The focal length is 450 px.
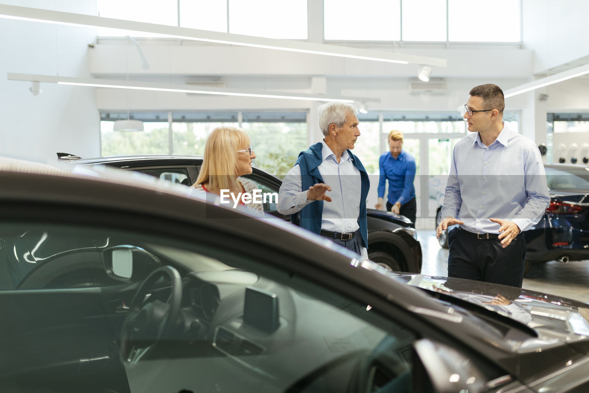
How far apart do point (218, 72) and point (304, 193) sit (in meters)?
9.35

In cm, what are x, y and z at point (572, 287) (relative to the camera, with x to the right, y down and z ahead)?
(306, 100, 490)

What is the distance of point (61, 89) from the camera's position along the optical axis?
9.52m

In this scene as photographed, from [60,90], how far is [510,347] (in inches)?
411

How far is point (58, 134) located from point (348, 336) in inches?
394

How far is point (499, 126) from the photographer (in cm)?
238

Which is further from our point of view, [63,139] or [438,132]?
[438,132]

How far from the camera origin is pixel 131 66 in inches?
433

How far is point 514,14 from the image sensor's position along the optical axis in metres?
12.2

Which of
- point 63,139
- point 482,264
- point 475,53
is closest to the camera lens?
point 482,264

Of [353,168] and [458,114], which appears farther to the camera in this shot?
[458,114]

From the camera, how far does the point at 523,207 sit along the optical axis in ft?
7.59

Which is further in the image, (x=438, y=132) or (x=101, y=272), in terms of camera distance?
(x=438, y=132)

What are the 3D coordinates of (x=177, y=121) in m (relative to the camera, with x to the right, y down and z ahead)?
(-3.03, -1.93, 11.52)

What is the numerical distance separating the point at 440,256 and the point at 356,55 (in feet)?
10.9

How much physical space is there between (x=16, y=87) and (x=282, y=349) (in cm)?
868

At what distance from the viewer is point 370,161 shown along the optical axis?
11797 millimetres

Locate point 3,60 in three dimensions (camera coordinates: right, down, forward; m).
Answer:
(-4.77, -2.23, 7.32)

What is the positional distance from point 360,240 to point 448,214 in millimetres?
534

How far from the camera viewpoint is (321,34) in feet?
38.3

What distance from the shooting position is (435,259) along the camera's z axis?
261 inches

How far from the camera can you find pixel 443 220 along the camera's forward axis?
2367 millimetres

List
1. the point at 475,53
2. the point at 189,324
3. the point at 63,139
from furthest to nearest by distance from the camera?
the point at 475,53 → the point at 63,139 → the point at 189,324
